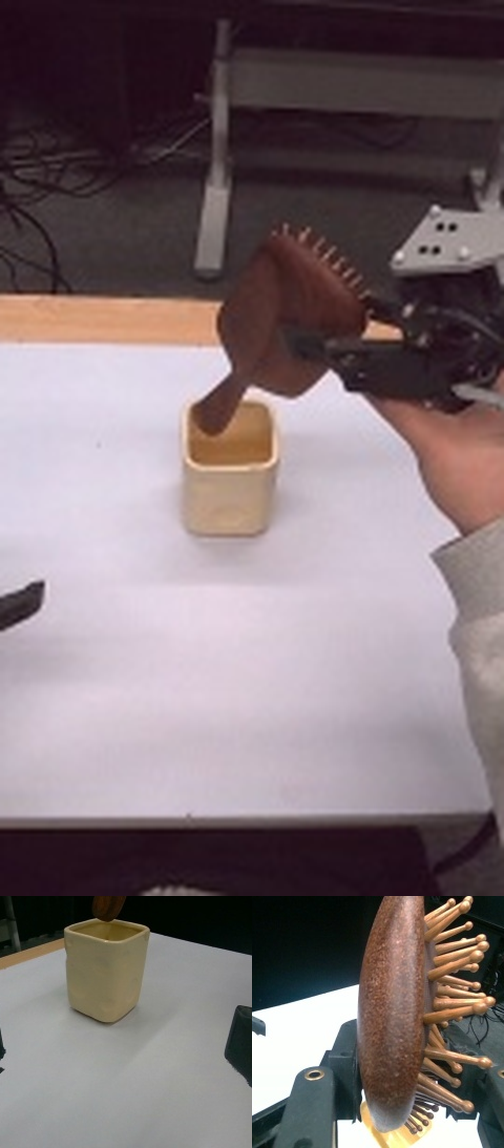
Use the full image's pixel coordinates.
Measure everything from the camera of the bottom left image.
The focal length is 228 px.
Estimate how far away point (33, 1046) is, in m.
0.259
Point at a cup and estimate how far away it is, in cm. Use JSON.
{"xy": [106, 970], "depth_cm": 24.5}
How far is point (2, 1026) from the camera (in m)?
0.288
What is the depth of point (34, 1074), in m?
0.227
